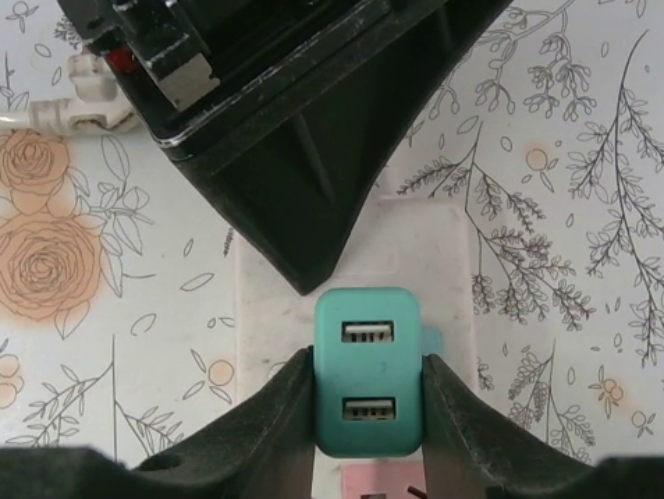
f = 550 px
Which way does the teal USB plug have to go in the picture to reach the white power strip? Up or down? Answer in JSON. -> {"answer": "up"}
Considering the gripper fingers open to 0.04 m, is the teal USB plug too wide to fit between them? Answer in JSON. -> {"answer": false}
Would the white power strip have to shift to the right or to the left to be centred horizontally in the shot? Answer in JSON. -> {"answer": "left"}
